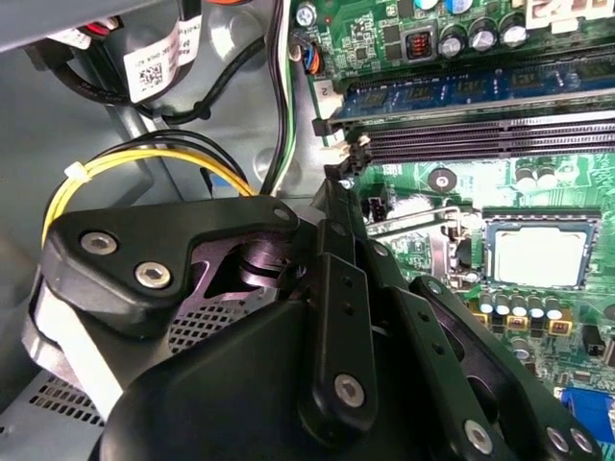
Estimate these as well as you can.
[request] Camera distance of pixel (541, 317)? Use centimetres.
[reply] 19.2 cm
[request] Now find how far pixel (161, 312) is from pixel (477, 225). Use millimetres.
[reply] 144 mm
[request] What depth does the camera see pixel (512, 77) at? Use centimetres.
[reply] 11.4 cm
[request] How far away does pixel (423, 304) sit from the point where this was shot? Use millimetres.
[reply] 100 mm
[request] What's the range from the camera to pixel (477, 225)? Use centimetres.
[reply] 16.9 cm
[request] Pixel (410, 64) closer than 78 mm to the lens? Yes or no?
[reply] no
